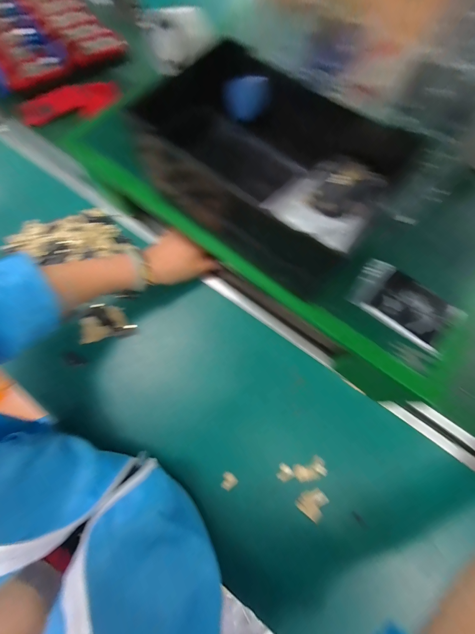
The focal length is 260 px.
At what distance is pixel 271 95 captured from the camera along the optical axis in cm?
29.9

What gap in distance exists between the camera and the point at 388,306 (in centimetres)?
30.9

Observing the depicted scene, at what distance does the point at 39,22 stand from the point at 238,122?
68.3cm

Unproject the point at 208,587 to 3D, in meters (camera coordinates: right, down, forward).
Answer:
(-0.027, 0.252, 0.241)

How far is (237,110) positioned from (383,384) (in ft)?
1.270

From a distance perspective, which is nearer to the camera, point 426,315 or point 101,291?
point 426,315

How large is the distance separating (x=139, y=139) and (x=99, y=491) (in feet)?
1.557

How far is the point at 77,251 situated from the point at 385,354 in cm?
48.9

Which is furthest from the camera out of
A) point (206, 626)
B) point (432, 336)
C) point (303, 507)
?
point (303, 507)

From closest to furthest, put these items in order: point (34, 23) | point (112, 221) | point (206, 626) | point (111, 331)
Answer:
point (206, 626)
point (111, 331)
point (112, 221)
point (34, 23)

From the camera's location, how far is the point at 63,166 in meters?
0.658

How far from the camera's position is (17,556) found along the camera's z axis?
0.513ft

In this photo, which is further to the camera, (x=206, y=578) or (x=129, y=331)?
(x=129, y=331)

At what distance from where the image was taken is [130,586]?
19.6cm

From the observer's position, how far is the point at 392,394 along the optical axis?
346 millimetres

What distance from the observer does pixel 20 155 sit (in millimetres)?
628

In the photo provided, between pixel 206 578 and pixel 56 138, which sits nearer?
pixel 206 578

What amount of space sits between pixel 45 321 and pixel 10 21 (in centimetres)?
75.3

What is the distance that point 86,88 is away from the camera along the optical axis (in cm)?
54.9

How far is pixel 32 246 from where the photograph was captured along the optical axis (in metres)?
0.445

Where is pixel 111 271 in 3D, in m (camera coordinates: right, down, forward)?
(-0.169, -0.061, 0.346)

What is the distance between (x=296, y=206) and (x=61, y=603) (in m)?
0.351

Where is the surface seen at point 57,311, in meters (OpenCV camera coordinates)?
(-0.240, -0.007, 0.345)
